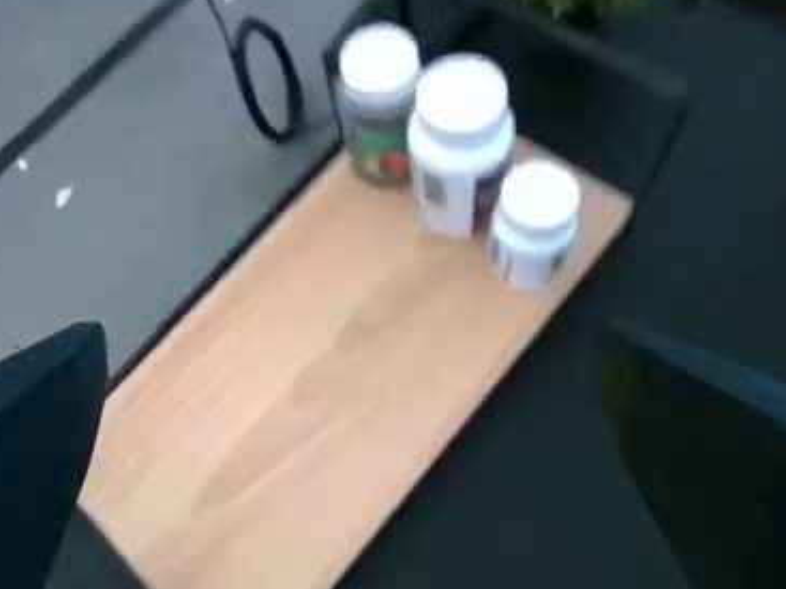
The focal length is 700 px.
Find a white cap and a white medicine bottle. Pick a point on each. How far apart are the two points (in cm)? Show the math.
White cap: at (538, 202), depth ≈ 40.3 cm
White medicine bottle: at (461, 136), depth ≈ 40.0 cm
Offset in the image plane ≈ 5.9 cm
Depth offset = 40.3 - 40.0 = 0.3 cm
Total distance = sqrt(offset in the image plane^2 + depth offset^2) = sqrt(5.9^2 + 0.3^2) = 5.9 cm
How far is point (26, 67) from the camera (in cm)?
192.4
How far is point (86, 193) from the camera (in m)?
1.684
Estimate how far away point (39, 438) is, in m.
0.081
